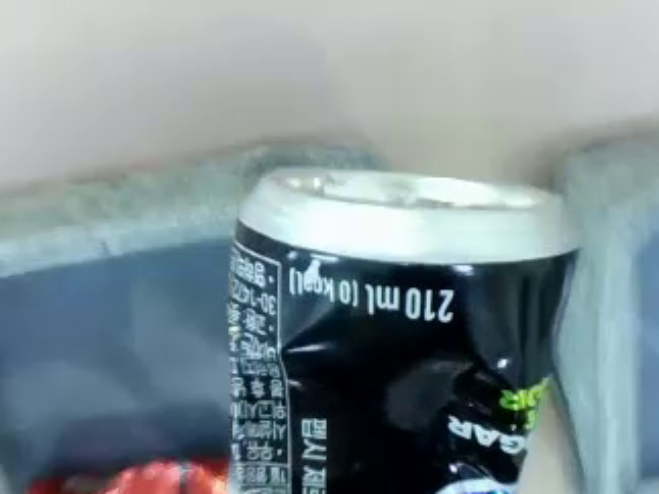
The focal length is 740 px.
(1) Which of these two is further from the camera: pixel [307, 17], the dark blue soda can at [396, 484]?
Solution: Pixel [307, 17]
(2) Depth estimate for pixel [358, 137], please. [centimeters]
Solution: 31.9 centimeters
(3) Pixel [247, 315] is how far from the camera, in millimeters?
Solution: 107 millimeters
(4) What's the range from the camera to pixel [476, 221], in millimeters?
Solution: 100 millimeters
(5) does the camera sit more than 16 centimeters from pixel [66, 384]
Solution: Yep
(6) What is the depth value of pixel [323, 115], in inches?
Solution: 12.5 inches
